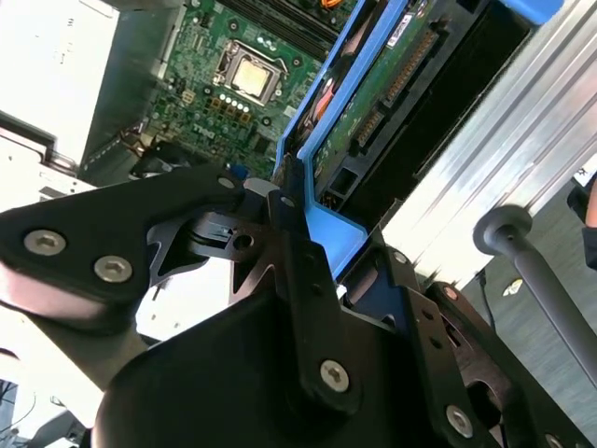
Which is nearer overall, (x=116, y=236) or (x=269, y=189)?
(x=116, y=236)

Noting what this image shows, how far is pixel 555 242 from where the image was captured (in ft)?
4.99

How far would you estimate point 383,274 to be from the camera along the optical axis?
0.386ft

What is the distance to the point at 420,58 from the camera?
0.11m

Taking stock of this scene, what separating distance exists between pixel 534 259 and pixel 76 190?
0.52 m

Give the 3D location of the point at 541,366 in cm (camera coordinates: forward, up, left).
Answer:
(192.4, -76.1, -128.6)

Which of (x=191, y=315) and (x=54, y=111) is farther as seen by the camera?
(x=191, y=315)

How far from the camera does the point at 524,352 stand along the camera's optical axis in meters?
1.87

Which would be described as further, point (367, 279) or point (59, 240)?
point (367, 279)

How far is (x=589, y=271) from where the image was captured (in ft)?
5.25

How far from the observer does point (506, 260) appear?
158.2cm

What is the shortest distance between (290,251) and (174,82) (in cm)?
38.6

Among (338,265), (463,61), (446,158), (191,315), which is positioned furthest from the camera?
(191,315)

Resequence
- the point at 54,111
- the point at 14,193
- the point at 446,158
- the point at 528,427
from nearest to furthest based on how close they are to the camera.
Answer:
the point at 528,427, the point at 54,111, the point at 14,193, the point at 446,158

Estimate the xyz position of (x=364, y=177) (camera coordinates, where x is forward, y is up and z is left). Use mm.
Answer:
(131, 16, -24)

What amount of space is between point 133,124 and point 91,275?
1.313ft

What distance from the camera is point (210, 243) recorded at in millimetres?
104

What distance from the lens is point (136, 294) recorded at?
6.6cm

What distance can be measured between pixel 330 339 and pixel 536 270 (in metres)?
0.49

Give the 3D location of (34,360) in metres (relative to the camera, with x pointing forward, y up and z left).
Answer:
(0.066, -0.025, 0.047)

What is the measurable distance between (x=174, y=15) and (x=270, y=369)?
41.7cm

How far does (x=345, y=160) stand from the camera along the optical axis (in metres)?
0.13

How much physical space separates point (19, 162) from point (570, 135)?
597 mm
